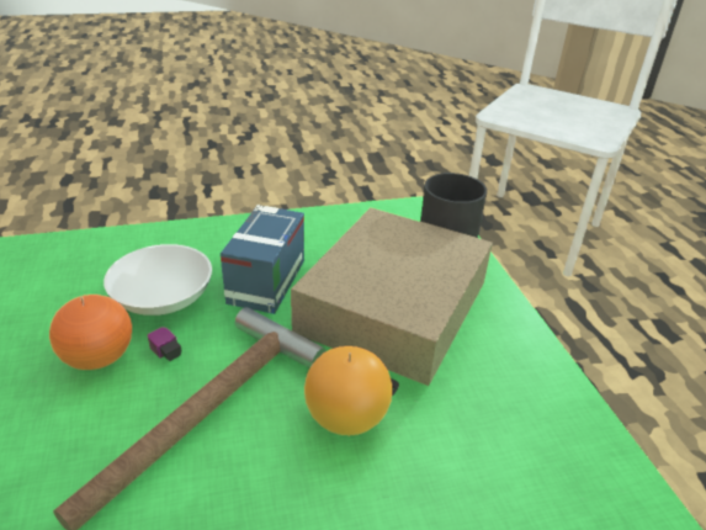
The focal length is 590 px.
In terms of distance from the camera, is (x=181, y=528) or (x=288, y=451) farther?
(x=288, y=451)

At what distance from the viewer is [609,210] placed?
7.647 ft

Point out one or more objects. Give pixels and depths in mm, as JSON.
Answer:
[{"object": "bowl", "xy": [158, 279], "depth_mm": 745}, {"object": "plug", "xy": [164, 344], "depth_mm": 634}, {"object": "box", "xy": [263, 259], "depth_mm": 663}, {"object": "hammer", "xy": [187, 415], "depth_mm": 551}]

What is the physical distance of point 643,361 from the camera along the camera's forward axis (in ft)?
5.428

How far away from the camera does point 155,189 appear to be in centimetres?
233.2

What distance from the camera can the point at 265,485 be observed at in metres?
0.522

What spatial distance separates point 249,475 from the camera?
0.529 m

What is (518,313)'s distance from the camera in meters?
0.724

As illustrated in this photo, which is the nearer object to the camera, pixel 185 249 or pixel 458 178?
pixel 185 249

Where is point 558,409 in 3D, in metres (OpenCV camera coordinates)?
(0.210, 0.148, 0.604)

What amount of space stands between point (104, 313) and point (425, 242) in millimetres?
375

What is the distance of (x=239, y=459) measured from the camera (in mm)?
542

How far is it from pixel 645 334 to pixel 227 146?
1.870m

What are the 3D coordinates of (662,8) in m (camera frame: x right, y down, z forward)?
(0.938, -0.779, 1.775)

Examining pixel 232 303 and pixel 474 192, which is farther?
pixel 474 192

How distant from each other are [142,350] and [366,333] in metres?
0.250

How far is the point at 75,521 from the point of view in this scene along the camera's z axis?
0.469m

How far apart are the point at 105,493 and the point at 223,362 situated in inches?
7.23
